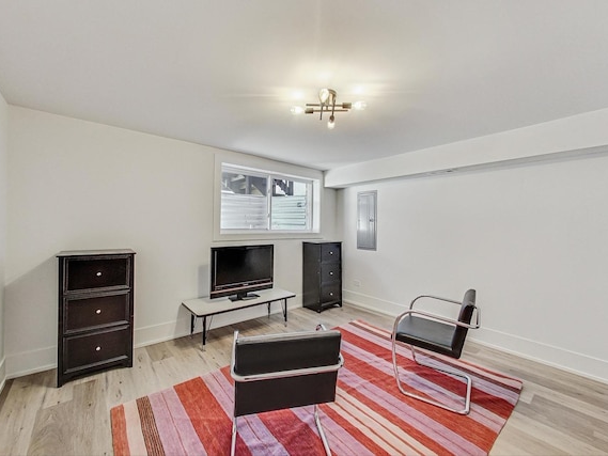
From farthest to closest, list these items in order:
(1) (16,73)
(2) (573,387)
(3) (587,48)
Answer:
1. (2) (573,387)
2. (1) (16,73)
3. (3) (587,48)

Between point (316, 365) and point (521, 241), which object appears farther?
point (521, 241)

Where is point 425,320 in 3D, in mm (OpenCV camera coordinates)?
(1239, 940, 2723)

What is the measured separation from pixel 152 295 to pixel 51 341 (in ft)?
2.91

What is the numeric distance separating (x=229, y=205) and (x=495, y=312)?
3.71m

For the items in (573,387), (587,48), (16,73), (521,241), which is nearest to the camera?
(587,48)

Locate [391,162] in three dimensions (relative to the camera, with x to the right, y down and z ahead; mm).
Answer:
(1269, -937, 3885)

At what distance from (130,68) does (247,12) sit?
1010 mm

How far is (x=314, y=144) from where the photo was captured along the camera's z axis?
3436mm

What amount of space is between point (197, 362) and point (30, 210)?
208cm

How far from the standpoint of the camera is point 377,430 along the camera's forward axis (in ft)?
6.16

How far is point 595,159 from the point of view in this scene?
2.51m

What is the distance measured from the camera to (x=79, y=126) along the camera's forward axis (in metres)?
2.78

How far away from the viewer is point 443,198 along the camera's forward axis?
3683mm

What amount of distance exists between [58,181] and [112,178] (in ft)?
1.40

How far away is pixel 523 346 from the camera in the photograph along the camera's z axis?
116 inches

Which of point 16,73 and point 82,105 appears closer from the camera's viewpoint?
point 16,73

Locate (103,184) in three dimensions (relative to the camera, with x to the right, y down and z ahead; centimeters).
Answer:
(-207, -45, 291)

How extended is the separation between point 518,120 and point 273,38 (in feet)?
7.84

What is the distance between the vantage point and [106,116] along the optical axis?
8.83 feet

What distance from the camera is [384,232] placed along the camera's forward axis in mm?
4405

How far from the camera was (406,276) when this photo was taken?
4.09 metres

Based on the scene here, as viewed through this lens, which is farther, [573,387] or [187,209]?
[187,209]
